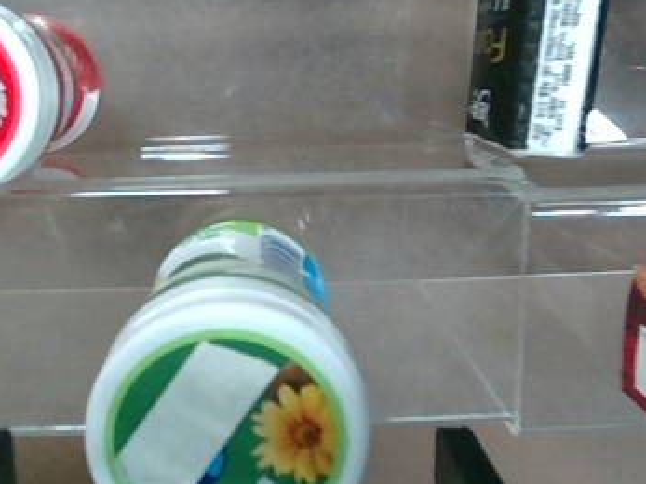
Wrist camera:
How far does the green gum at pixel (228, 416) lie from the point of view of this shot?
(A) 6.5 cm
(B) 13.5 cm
B

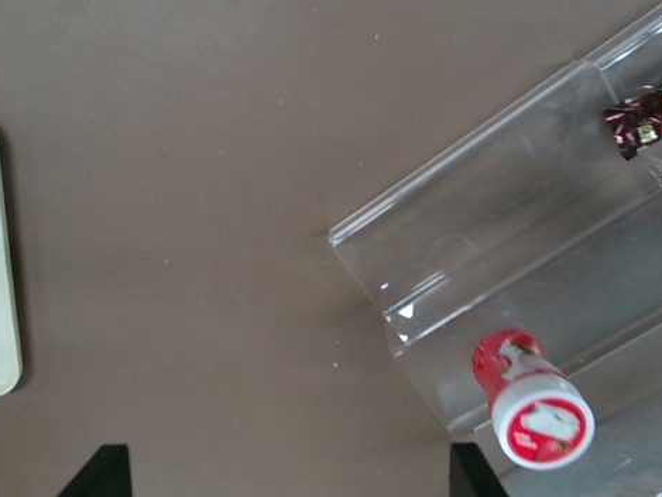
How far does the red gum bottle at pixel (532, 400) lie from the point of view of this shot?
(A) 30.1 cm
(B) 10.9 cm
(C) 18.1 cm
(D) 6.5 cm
A

